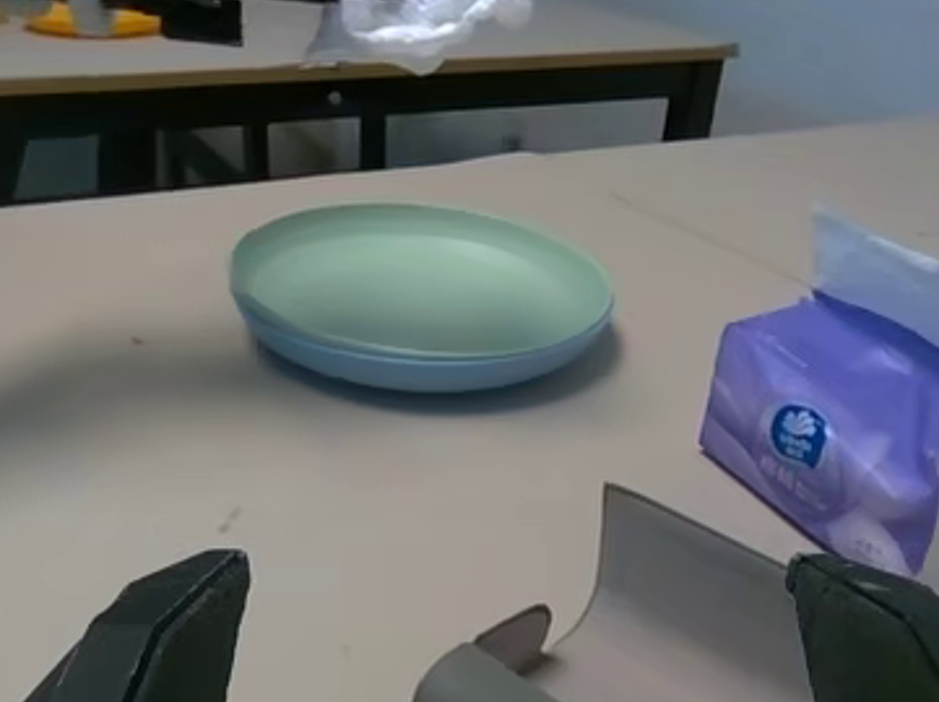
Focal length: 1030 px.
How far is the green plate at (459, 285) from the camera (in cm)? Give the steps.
Actual span ≈ 18.9 cm
Edges: (232, 266), (613, 298)
Apparent span = sqrt((613 - 232)^2 + (298 - 266)^2) = 382 px
Distance = focal length * actual span / apparent span = 1030 * 18.9 / 382 = 51.0 cm
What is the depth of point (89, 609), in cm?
32.3
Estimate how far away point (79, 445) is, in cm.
40.7
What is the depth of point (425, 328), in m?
0.50
